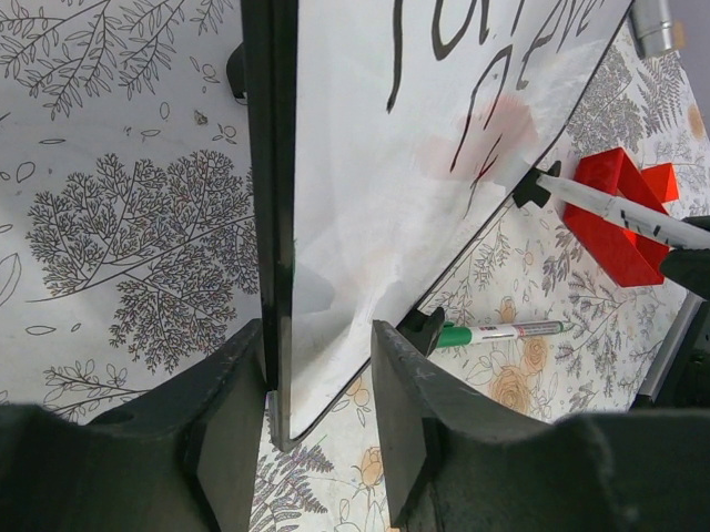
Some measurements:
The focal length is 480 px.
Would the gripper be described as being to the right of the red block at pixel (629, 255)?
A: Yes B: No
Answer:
B
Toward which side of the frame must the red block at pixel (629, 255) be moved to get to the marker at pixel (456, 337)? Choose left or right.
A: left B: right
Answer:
A
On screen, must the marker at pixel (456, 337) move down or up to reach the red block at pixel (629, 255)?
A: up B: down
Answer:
A
